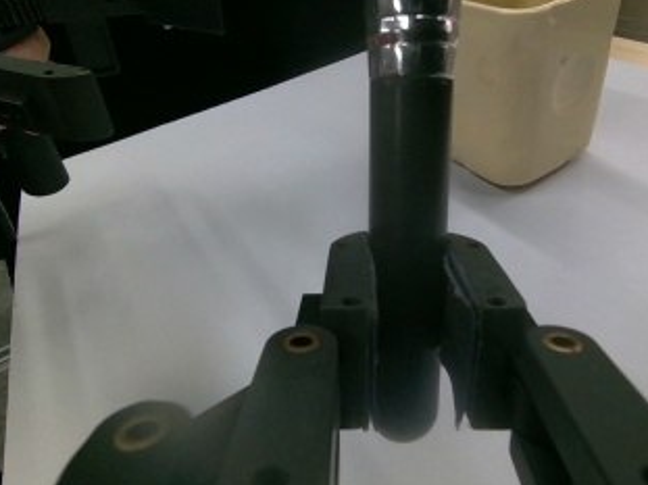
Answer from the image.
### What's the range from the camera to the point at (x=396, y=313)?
8.6 cm

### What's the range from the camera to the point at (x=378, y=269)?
8.3 cm

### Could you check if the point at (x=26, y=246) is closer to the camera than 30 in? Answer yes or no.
yes

